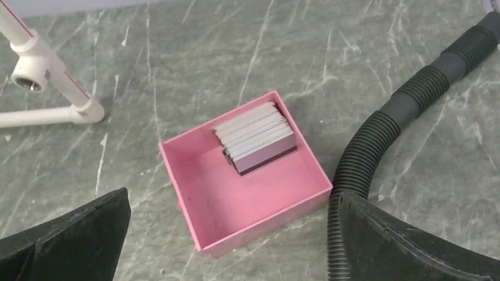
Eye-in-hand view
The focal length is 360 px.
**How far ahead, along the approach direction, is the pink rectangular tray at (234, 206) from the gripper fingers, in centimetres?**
17.5 centimetres.

